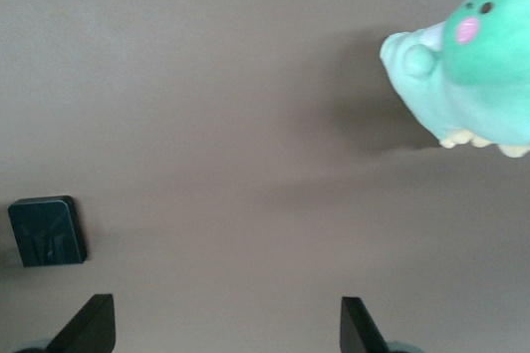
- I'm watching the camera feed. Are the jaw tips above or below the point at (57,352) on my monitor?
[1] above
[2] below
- [1] above
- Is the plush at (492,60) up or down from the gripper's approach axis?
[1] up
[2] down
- [1] up
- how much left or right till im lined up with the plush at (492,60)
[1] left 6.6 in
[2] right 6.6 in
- [2] right 6.6 in
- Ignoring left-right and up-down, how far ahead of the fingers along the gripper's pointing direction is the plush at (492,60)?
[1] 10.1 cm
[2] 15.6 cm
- [1] 10.1 cm
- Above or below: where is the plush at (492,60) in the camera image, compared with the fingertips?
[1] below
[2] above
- [2] above
